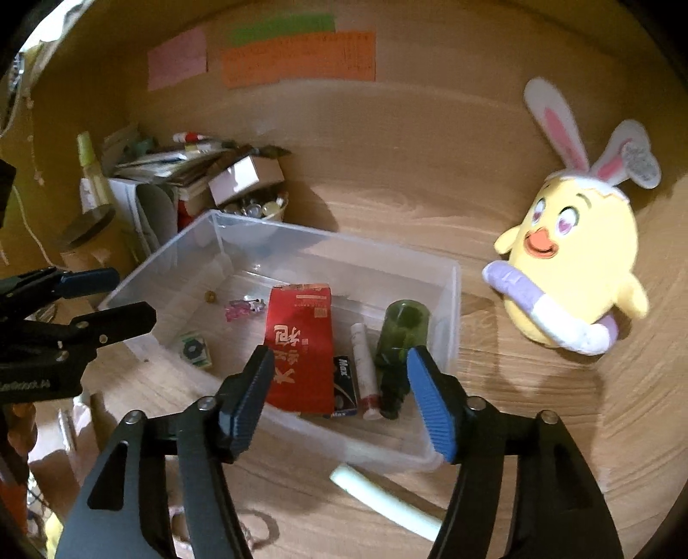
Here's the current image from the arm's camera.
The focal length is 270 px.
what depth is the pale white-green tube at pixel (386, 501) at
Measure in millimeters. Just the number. 124
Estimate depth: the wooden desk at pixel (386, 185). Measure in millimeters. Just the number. 314
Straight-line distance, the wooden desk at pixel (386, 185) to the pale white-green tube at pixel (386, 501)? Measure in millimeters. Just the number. 324
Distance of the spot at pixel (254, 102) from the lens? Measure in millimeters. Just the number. 281
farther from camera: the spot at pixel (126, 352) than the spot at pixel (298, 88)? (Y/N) N
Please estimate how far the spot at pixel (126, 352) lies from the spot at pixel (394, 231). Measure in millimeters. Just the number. 363
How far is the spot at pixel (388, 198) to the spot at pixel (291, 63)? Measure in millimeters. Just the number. 218
